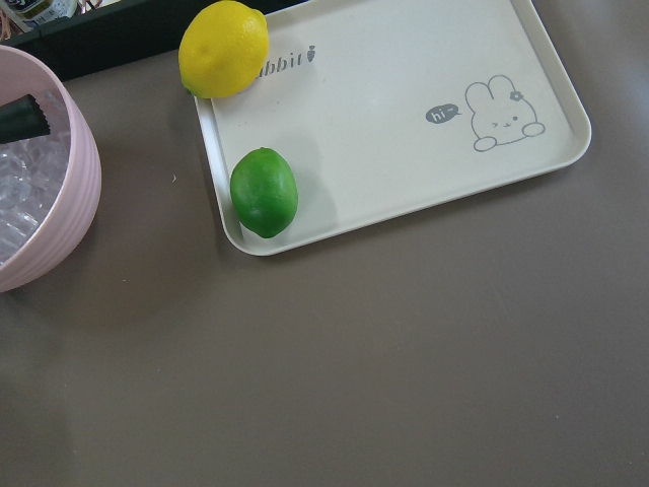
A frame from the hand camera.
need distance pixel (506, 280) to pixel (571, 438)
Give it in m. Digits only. 0.119
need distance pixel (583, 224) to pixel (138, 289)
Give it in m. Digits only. 0.364
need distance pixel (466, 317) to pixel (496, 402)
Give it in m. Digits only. 0.064
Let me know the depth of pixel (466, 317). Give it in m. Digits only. 0.361
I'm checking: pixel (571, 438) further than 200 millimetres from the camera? Yes.
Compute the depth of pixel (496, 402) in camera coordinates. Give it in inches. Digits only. 13.5
